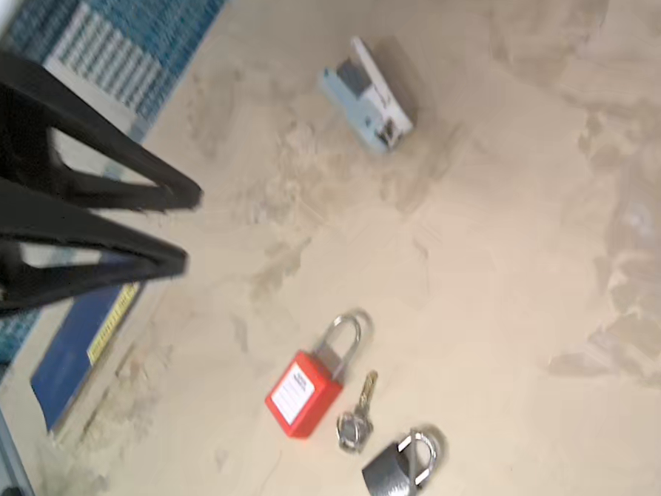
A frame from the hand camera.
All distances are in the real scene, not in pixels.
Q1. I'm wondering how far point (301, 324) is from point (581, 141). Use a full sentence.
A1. The real-world distance between point (581, 141) and point (301, 324) is approximately 0.241 m.

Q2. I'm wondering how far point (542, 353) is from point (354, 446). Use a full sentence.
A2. The real-world distance between point (354, 446) and point (542, 353) is approximately 0.139 m.

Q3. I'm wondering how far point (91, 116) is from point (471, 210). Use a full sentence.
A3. The real-world distance between point (471, 210) and point (91, 116) is approximately 0.227 m.

